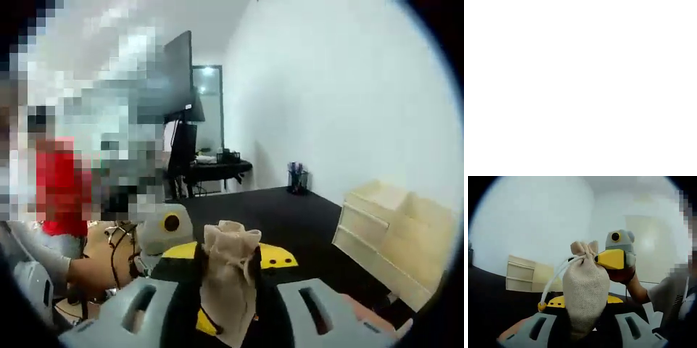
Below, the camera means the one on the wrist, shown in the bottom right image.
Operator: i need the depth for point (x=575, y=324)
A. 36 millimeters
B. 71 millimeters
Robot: B
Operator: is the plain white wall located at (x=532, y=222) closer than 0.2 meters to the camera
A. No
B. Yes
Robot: A
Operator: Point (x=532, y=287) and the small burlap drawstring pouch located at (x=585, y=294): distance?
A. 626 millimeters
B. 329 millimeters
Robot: B
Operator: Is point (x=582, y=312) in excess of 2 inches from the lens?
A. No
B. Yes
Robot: B
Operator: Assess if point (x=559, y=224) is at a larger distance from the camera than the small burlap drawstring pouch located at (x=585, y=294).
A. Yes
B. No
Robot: A
